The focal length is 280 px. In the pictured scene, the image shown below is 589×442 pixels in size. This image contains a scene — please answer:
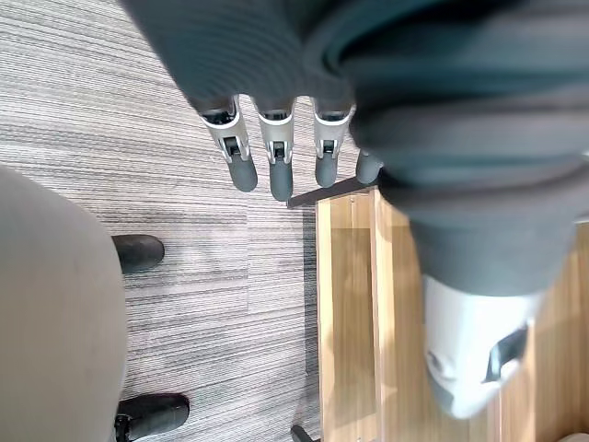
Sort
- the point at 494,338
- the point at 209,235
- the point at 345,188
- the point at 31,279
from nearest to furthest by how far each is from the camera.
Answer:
the point at 494,338 < the point at 31,279 < the point at 345,188 < the point at 209,235

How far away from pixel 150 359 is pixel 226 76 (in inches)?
22.54

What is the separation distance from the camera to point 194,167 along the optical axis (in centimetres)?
54.5

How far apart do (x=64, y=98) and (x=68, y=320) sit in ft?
1.642

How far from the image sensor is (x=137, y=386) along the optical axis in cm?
49.2

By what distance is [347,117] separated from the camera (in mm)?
121

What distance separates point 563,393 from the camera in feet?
1.050

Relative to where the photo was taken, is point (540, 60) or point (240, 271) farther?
point (240, 271)

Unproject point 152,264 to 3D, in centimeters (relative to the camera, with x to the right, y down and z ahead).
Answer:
(-26.5, 6.5, 48.9)

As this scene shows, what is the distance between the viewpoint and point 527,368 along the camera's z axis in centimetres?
28.1

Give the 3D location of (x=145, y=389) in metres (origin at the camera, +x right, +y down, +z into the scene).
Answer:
(-0.282, 0.293, 0.499)

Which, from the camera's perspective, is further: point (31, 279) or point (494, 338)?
point (31, 279)

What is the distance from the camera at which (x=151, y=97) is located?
0.514 meters

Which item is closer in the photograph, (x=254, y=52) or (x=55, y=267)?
(x=254, y=52)

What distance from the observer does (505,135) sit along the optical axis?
41 millimetres

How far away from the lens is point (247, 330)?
0.590 meters

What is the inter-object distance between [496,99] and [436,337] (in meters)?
0.052

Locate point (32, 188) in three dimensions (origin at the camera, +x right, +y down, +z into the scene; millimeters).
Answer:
(-173, -25, 177)

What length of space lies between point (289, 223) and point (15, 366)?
0.548 meters

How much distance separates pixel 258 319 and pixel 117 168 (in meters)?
0.396

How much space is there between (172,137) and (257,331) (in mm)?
431

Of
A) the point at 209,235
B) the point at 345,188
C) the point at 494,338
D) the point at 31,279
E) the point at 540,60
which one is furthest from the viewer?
the point at 209,235

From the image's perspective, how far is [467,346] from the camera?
0.206ft
